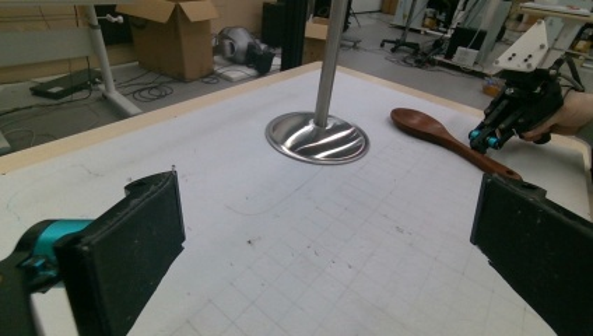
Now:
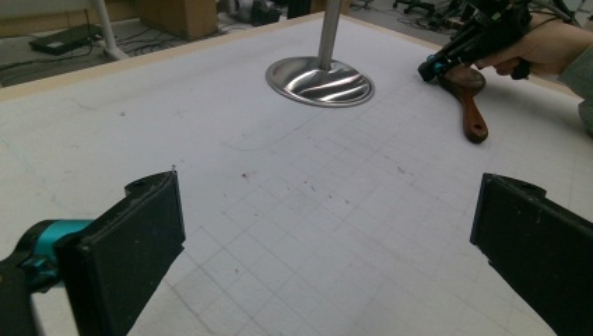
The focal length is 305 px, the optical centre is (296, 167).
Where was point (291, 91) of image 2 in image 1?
[290, 149]
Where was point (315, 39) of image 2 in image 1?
[311, 94]
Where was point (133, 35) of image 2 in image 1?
[131, 78]
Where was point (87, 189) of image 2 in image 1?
hidden
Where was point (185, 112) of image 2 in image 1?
[190, 175]
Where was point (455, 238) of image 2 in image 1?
[456, 302]
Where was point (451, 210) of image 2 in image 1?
[449, 271]
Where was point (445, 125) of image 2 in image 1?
[438, 178]
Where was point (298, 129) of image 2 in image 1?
[299, 189]
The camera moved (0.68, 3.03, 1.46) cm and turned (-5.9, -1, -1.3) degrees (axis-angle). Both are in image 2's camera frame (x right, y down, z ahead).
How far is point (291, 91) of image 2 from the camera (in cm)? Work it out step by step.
In image 1: (290, 149)
Lens distortion: small
With the camera's turn undone = (290, 149) rotated by (5.9, 1, 1.3) degrees = (296, 117)
Shift in y = 117 - 91 = 26 px
Pixels from centre = 117 - 167 = -50 px
Depth = (focal length * move down - pixels from centre * move ahead) / shift = (305 * 3.03 - (-50) * 1.46) / 26 = (924.15 - (-73)) / 26 = 997.15 / 26 = 38.4 cm
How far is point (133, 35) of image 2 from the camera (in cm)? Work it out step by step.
In image 1: (131, 78)
Lens distortion: small
With the camera's turn undone = (131, 78) rotated by (5.9, 1, 1.3) degrees = (134, 40)
Shift in y = 40 - 35 = 5 px, too small to triangulate
Estimated depth ≈ 208.9 cm
